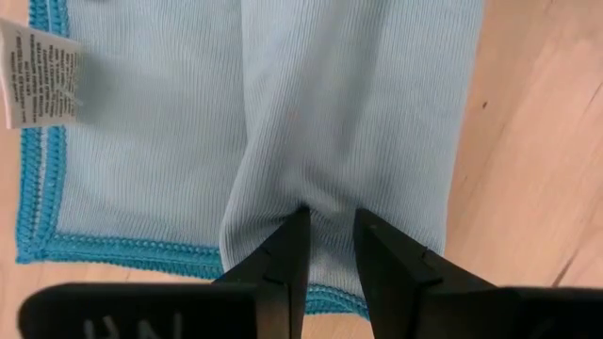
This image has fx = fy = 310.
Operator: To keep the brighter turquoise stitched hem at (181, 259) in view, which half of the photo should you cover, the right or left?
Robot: Right
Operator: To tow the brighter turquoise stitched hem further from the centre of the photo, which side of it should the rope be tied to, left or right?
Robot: Left
